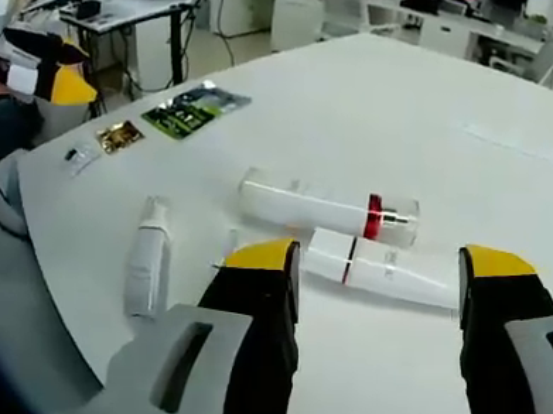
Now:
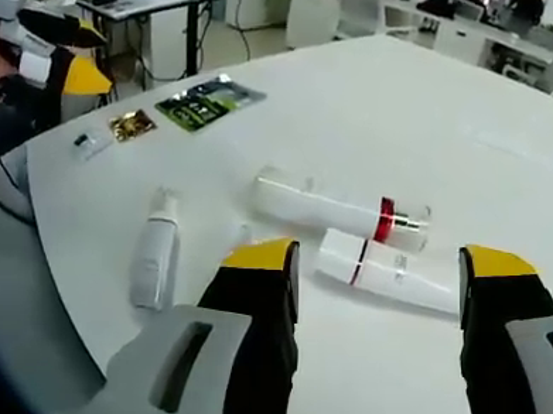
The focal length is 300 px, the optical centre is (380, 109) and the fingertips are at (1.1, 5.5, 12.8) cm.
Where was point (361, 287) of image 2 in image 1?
[353, 285]
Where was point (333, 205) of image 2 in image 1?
[320, 204]
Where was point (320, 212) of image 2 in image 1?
[308, 212]
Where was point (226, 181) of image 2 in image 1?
[215, 186]
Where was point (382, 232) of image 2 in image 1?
[371, 229]
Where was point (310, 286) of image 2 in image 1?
[302, 286]
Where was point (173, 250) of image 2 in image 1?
[164, 258]
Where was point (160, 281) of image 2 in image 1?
[152, 289]
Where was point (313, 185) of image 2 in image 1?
[299, 186]
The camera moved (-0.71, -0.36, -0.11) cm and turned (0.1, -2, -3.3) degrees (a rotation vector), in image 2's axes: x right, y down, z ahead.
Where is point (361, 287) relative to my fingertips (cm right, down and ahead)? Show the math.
Same point in image 1: (353, 285)
Lens distortion: too large to triangulate
Depth ≈ 20.3 cm
Right of the camera ≈ -1.5 cm
Down from the camera ≈ 13.9 cm
Offset = (right, down, depth) - fingertips = (-1.5, 13.9, 20.3) - (1.1, 5.5, 12.8) = (-2.6, 8.4, 7.5) cm
If I closed now, would that point be between the fingertips? no
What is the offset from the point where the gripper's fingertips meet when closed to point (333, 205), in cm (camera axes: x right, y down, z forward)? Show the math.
Same point in image 1: (320, 204)
Lens distortion: small
Without the rotation = (320, 204) rotated by (-0.1, 2, 3.3) degrees = (325, 201)
Shift in x = 325 - 333 = -8 px, too small to triangulate
Depth ≈ 24.8 cm
Right of the camera ≈ -4.1 cm
Down from the camera ≈ 8.4 cm
Offset = (right, down, depth) - fingertips = (-4.1, 8.4, 24.8) - (1.1, 5.5, 12.8) = (-5.2, 2.9, 12.0) cm
If I closed now, would that point be between the fingertips? no
